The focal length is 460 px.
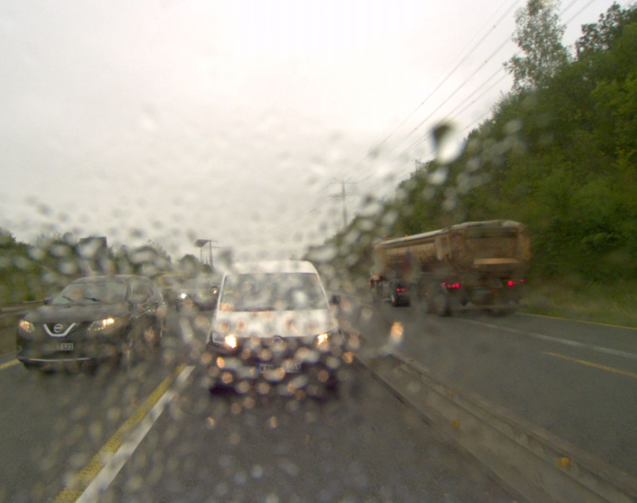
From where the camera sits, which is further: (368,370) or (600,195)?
(600,195)

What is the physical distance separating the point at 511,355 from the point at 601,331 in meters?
4.38

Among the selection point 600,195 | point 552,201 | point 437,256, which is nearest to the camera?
point 437,256

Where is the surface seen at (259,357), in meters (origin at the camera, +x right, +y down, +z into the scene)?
(-0.72, 1.24, 5.24)

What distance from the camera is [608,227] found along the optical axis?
64.2 ft

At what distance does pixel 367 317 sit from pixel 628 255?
33.2ft

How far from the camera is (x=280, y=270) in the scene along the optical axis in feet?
24.8

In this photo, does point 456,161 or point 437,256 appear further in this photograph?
point 456,161

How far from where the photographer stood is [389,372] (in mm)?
5922

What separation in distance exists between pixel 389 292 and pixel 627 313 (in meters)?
9.43

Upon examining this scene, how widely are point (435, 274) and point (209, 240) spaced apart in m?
45.5

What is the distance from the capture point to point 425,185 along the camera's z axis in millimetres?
47213

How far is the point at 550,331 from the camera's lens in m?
12.5

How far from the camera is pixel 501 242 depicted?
13.2 m

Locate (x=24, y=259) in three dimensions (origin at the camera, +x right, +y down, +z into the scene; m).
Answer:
(-41.16, 1.16, 59.03)

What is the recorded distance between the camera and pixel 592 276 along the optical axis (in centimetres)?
1936

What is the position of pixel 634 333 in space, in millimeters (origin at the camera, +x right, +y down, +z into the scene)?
(7303, 1982, 11914)

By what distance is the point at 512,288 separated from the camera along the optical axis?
1374cm

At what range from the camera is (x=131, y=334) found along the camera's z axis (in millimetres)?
7896

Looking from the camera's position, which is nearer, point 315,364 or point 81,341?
point 315,364

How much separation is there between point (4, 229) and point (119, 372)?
69224mm

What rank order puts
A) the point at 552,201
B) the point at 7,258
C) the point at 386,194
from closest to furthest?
the point at 552,201 < the point at 7,258 < the point at 386,194

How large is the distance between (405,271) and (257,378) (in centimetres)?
1652
